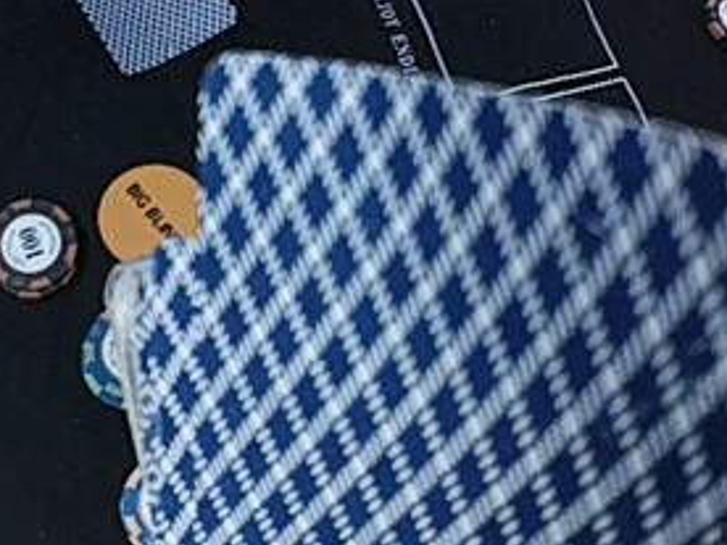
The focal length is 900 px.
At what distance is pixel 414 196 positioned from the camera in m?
0.045

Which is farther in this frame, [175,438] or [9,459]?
[9,459]

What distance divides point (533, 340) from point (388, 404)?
10mm

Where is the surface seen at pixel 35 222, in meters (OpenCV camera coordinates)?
(-0.137, -0.019, 0.357)

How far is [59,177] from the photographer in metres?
0.372

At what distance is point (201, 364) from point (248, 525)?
1.1 cm

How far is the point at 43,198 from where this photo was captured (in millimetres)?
368

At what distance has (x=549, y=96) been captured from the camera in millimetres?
429

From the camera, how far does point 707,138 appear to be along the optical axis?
439 millimetres

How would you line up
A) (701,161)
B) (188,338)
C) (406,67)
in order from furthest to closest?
(406,67), (188,338), (701,161)

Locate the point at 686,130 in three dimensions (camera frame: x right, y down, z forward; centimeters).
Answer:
(16.6, -7.0, 43.8)

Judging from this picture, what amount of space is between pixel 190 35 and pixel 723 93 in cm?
27.9

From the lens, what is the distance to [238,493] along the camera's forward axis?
5.9cm

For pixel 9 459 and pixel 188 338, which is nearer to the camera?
pixel 188 338

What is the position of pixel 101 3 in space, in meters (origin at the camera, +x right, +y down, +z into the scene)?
(-0.125, -0.125, 0.399)

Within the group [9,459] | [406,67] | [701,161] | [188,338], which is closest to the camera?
[701,161]

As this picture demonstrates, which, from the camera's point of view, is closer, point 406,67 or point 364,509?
point 364,509

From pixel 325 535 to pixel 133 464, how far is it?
0.306m

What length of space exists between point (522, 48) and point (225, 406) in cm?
40.6

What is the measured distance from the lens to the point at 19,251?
35.3 centimetres

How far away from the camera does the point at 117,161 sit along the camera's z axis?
37.9 centimetres

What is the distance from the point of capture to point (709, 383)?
0.037 meters

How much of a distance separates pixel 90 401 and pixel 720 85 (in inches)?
13.90
